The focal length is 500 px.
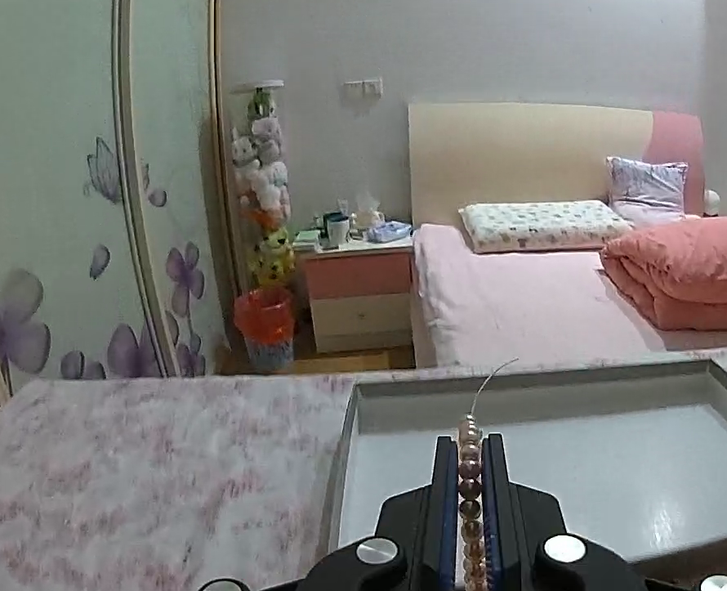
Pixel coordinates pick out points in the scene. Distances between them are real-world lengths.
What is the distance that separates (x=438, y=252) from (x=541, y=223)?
425 mm

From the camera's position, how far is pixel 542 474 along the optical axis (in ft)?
1.059

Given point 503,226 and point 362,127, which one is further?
point 362,127

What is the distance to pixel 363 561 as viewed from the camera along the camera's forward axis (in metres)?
0.074

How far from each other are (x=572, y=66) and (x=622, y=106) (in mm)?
323

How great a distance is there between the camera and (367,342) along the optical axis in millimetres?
2166

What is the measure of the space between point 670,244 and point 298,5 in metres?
1.872

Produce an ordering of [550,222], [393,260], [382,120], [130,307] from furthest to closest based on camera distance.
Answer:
[382,120], [393,260], [550,222], [130,307]

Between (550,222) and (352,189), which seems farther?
(352,189)

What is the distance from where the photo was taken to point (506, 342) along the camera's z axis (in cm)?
120.5

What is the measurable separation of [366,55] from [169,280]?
128.2 cm

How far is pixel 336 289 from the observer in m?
2.106

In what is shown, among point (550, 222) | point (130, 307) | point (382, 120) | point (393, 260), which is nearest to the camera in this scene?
point (130, 307)

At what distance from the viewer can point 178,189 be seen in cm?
181.8

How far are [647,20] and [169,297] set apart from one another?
2.467m

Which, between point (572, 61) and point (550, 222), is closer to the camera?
point (550, 222)

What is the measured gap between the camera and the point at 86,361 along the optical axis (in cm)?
121.6

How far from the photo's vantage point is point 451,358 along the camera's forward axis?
1.170m

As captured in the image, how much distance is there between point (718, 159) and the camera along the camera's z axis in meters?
2.114

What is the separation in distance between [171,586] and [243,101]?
215.4cm

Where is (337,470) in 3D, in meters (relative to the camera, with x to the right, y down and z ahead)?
(-0.019, 0.111, 0.312)

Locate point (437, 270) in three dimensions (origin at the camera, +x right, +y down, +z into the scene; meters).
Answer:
(0.253, -0.088, 1.724)

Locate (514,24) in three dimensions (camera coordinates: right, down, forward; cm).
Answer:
(63.1, -126.3, 201.7)
